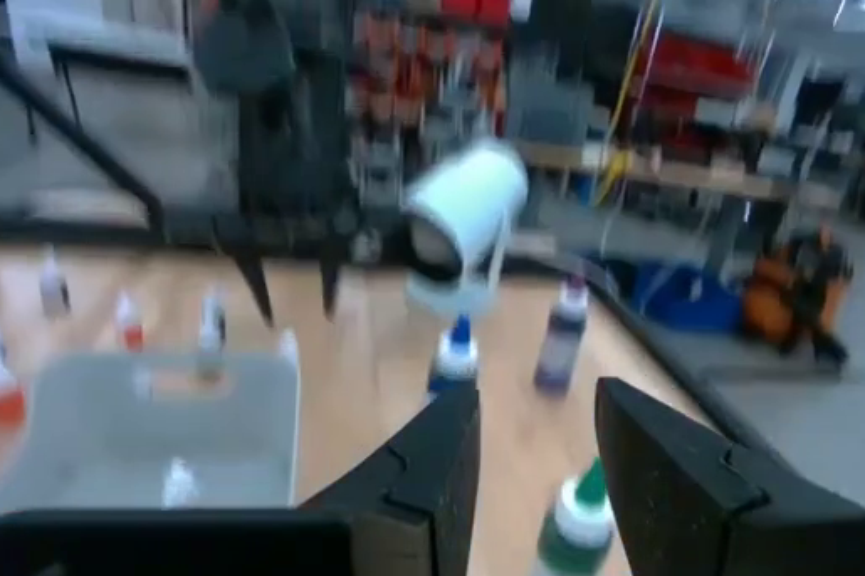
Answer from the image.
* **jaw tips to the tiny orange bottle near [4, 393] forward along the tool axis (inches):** 8.2
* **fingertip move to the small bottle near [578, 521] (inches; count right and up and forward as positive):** 1.2, -5.0, 4.1
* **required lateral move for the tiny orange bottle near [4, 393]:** left
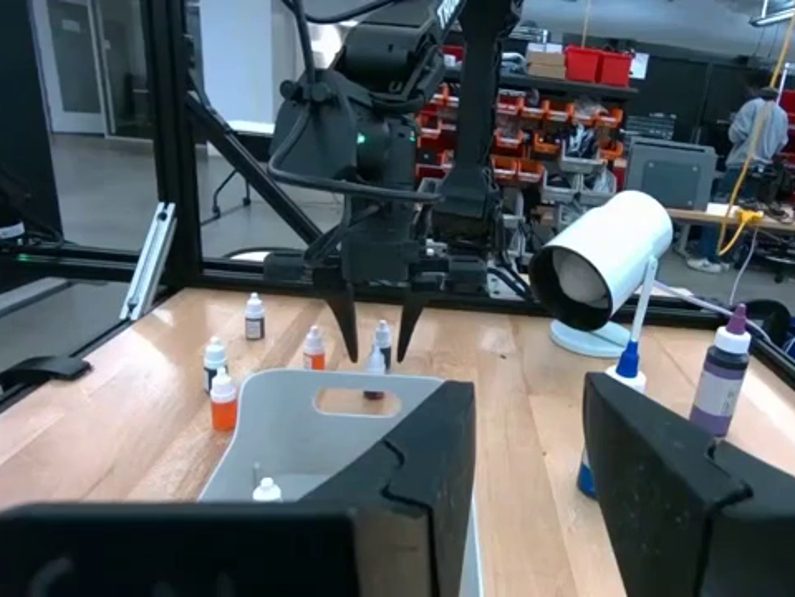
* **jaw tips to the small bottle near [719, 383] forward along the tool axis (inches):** 12.1
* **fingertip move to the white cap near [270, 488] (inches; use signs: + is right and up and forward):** -5.1, -6.1, 6.1
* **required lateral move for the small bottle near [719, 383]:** right
